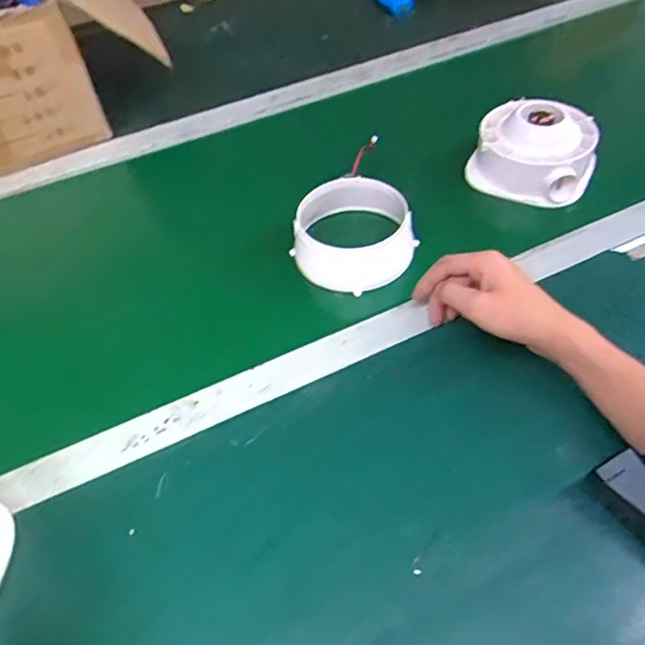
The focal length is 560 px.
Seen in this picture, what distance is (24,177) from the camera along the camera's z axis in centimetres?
71.3

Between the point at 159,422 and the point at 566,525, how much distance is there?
336mm

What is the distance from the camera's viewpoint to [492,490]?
422 millimetres

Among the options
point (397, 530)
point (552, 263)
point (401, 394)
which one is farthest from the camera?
point (552, 263)

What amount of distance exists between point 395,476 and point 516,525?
0.10m

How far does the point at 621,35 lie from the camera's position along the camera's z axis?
959 millimetres

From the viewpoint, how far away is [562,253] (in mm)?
571

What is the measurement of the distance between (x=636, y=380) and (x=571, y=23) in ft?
2.42

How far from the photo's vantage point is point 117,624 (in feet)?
1.26

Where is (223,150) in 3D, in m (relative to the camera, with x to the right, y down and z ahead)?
(-0.134, -0.236, 0.782)

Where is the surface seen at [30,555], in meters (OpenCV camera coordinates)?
(-0.212, 0.170, 0.408)

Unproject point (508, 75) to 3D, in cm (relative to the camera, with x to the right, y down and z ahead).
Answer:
(35.6, -46.9, 106.1)

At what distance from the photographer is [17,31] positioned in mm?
635

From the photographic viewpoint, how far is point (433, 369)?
477 millimetres

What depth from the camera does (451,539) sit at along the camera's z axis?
0.42 m

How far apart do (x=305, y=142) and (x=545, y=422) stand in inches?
20.94

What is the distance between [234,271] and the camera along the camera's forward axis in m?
0.87

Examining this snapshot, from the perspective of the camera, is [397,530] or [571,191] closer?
[397,530]

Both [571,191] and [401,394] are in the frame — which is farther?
[571,191]

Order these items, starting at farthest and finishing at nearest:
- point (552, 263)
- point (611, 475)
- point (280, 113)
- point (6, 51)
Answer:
point (280, 113), point (6, 51), point (552, 263), point (611, 475)

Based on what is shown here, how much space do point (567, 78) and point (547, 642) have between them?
1061 mm

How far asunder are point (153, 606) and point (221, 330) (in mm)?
538

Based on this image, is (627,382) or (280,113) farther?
(280,113)
